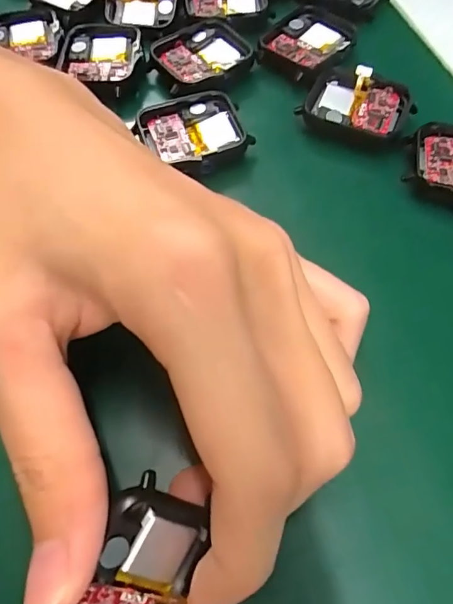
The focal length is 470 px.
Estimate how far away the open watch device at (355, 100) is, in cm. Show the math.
Endpoints: (294, 110), (416, 110)
Real size ~ 5.4 cm
Size in the image = 416 - 294 = 122 px
Distance from the camera = focal length * real size / size in the image = 470 * 5.4 / 122 = 20.8 cm
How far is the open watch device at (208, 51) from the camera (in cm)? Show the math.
Endpoints: (150, 55), (254, 55)
Real size ~ 4.9 cm
Size in the image = 254 - 150 = 104 px
Distance from the camera = focal length * real size / size in the image = 470 * 4.9 / 104 = 22.1 cm
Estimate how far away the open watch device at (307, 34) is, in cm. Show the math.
Endpoints: (272, 27), (343, 57)
Real size ~ 3.8 cm
Size in the image = sqrt((343 - 272)**2 + (57 - 27)**2) = 77 px
Distance from the camera = focal length * real size / size in the image = 470 * 3.8 / 77 = 23.2 cm
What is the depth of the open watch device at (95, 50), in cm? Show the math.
Endpoints: (60, 53), (143, 53)
Real size ~ 4.0 cm
Size in the image = 143 - 60 = 83 px
Distance from the camera = focal length * real size / size in the image = 470 * 4.0 / 83 = 22.7 cm
